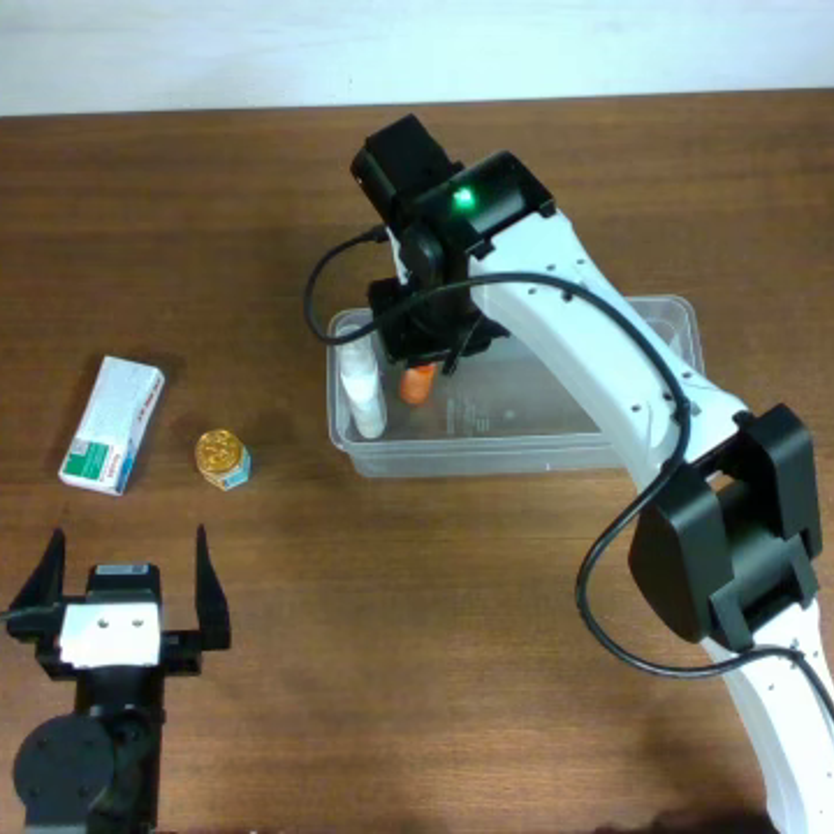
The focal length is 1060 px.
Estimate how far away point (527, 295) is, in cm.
59.7
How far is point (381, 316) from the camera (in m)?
0.790
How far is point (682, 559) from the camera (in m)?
0.539
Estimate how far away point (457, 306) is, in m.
0.729
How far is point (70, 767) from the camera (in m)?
0.593
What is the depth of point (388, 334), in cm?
78.7
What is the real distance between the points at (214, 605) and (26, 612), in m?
0.121
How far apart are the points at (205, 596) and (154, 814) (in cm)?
14.0
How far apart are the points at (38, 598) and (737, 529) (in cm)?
45.3
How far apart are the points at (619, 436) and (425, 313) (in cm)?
22.6
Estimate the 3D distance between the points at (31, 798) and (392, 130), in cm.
45.7
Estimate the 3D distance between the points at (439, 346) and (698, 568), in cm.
31.1
